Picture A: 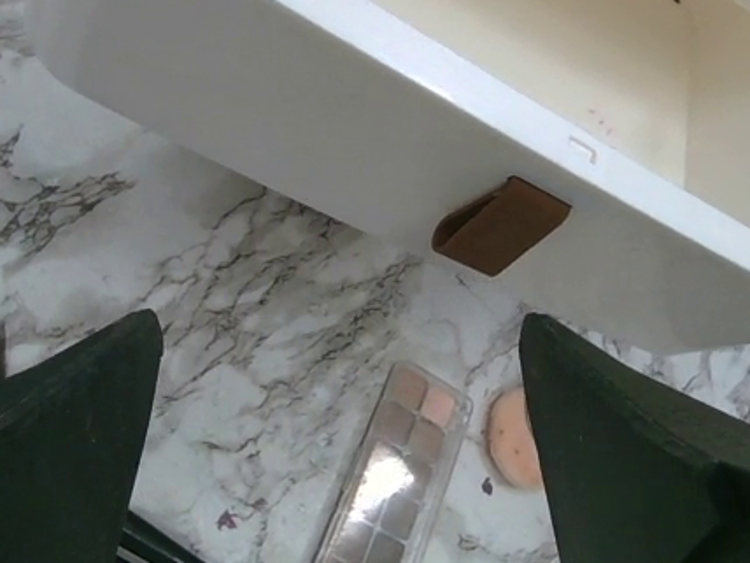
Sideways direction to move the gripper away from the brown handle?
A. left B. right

A

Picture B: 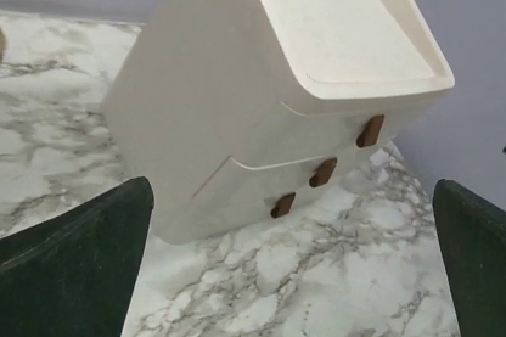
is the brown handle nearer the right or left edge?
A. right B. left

A

